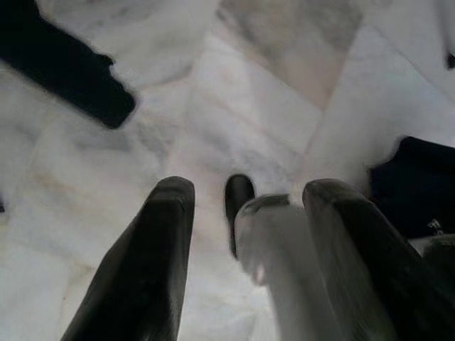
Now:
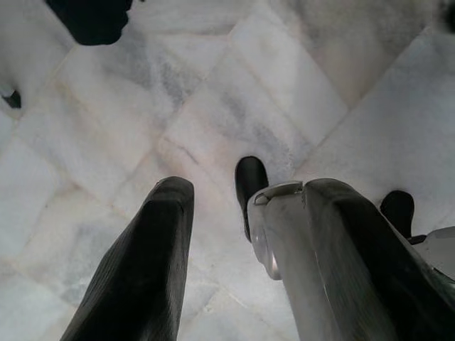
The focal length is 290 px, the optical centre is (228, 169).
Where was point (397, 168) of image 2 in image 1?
[382, 150]
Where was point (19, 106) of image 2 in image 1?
[3, 211]
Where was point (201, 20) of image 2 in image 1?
[159, 71]
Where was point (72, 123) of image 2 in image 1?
[63, 209]
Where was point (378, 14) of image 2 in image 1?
[319, 17]
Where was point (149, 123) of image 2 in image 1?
[140, 183]
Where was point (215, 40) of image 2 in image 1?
[178, 86]
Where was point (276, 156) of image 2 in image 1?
[271, 175]
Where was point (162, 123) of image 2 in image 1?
[153, 179]
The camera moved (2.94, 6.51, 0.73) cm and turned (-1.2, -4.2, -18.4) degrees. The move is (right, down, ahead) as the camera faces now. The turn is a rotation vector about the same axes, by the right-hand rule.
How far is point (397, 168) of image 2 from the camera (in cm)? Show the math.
Match in image 1: (382, 150)
Lens distortion: small
Corrected for the turn = (382, 150) rotated by (1.2, 4.2, 18.4) degrees = (409, 198)
Shift in y = 198 - 168 = 30 px
Pixels from centre = 198 - 169 = 29 px
Depth = (focal length * move down - pixels from centre * move ahead) / shift = (290 * 6.51 - 29 * 0.73) / 30 = (1887.9 - 21.17) / 30 = 1866.73 / 30 = 62.2 cm
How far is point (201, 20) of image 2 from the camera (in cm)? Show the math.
Match in image 1: (159, 71)
Lens distortion: small
Corrected for the turn = (159, 71) rotated by (1.2, 4.2, 18.4) degrees = (215, 52)
Shift in y = 52 - 20 = 32 px
Pixels from centre = 52 - 169 = -117 px
Depth = (focal length * move down - pixels from centre * move ahead) / shift = (290 * 6.51 - (-117) * 0.73) / 32 = (1887.9 - (-85.41)) / 32 = 1973.31 / 32 = 61.7 cm
